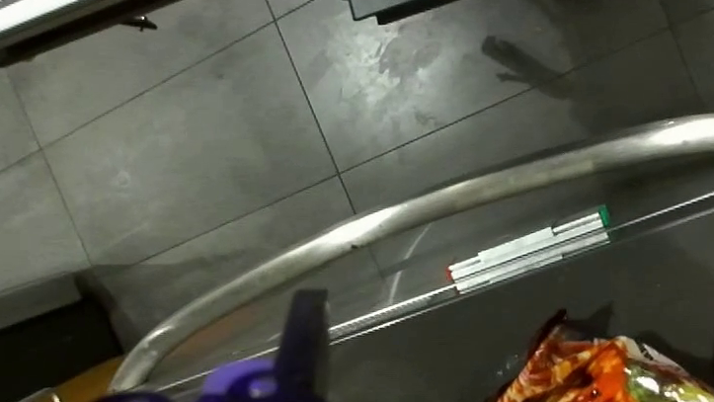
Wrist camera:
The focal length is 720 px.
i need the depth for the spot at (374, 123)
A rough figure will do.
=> About 131 cm.
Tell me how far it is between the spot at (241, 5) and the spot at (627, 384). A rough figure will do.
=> About 119 cm.
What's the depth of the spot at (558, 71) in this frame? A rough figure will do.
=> About 119 cm.
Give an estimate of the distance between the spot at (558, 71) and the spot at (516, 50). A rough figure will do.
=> About 8 cm.
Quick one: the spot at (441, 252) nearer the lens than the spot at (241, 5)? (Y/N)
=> Y.
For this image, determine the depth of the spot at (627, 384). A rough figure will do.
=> About 33 cm.
